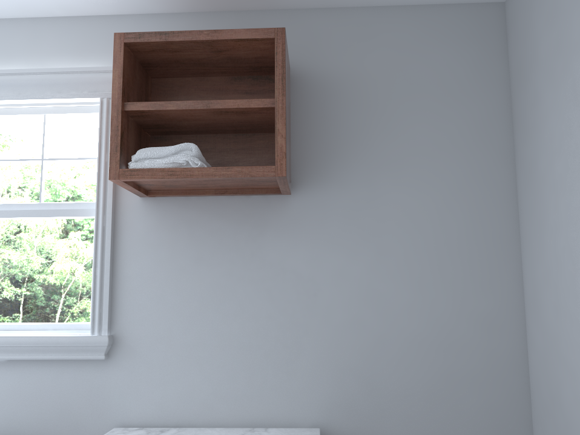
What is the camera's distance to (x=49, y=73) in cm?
236

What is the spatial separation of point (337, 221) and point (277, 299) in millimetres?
409

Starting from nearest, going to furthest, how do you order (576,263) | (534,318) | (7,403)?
(576,263), (534,318), (7,403)

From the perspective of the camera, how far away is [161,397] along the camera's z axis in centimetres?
218

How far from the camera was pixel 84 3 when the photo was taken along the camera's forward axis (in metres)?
2.34

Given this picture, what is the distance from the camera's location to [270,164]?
7.48 feet

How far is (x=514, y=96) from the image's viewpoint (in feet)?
7.36

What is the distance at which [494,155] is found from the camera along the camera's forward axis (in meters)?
2.25

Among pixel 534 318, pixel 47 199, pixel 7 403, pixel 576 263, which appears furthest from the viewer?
pixel 47 199

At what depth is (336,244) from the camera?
2.23 metres

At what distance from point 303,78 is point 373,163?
481 millimetres

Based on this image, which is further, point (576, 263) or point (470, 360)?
point (470, 360)

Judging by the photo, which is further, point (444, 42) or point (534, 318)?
point (444, 42)

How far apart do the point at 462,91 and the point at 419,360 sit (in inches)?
45.1

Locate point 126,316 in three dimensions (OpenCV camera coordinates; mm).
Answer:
(-682, 411, 2235)

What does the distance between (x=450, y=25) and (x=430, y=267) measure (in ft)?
3.48

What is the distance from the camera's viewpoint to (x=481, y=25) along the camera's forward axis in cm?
234

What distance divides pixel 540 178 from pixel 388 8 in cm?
99

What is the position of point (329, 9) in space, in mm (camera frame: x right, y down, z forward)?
(173, -919, 2384)

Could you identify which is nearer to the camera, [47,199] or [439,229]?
[439,229]

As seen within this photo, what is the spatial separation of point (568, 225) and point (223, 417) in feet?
4.83

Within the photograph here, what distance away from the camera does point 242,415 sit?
2.16 metres

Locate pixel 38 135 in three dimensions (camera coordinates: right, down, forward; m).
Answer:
(-6.85, -2.22, 14.66)
